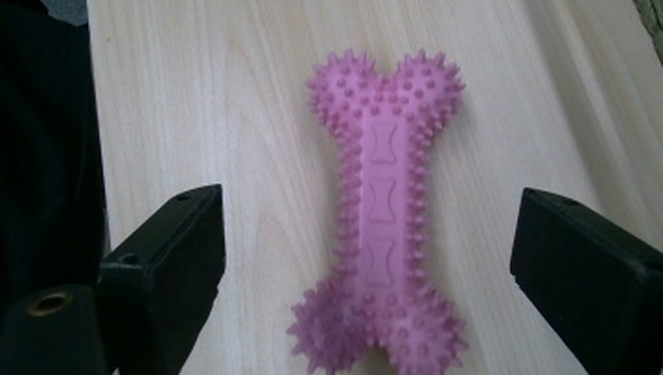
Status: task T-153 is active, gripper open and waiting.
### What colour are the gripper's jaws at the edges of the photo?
Black

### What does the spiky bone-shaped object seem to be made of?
It seems to be made of rubber or soft plastic.

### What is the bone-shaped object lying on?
A pale wood-grain surface

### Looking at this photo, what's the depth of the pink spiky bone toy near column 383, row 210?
5.4 in

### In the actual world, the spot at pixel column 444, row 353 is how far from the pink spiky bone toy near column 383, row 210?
1.9 in

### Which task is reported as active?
T-153

